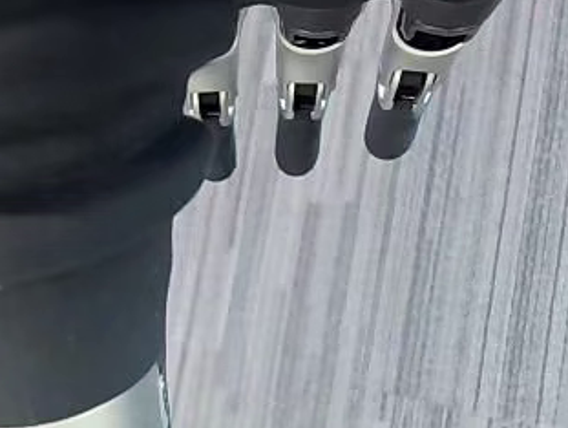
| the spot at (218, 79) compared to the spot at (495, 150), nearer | spot at (218, 79) |
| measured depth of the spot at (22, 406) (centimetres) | 5.9 |
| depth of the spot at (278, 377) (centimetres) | 83.7 |
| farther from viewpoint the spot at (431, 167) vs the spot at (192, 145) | spot at (431, 167) |
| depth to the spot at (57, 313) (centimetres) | 5.7 |
